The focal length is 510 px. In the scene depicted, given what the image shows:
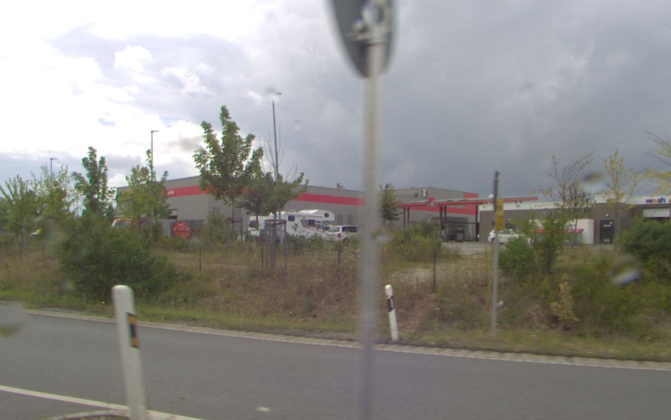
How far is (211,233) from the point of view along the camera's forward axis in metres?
28.6

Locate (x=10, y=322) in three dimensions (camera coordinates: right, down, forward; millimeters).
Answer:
(-7708, 2550, 11695)

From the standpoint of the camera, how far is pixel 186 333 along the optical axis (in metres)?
10.5

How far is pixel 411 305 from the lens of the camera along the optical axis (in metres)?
13.4

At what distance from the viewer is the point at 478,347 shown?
30.0ft

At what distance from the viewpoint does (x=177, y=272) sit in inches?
769

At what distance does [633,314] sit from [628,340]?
39.9 inches

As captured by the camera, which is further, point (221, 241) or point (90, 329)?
point (221, 241)

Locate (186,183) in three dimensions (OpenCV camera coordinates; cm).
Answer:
(-1802, -301, 6120)

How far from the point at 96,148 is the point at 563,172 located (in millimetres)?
27767

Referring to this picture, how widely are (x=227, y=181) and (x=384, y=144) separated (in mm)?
21174

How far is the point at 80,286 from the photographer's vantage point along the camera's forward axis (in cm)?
1781

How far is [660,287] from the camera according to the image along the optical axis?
12272 mm

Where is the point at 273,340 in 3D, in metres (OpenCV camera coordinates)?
(-1.23, 2.46, 9.90)

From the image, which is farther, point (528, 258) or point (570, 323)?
point (528, 258)

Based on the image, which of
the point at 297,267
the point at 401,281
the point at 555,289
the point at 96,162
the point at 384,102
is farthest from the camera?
the point at 96,162

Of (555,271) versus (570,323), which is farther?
(555,271)

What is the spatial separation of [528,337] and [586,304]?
2.68 metres

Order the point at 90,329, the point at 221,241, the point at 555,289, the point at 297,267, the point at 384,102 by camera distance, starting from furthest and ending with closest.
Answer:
the point at 221,241, the point at 297,267, the point at 555,289, the point at 90,329, the point at 384,102

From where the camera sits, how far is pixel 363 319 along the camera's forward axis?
13.4 m

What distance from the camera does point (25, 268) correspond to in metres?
24.8

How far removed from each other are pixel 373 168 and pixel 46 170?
2982 centimetres

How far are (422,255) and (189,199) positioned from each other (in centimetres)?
4564
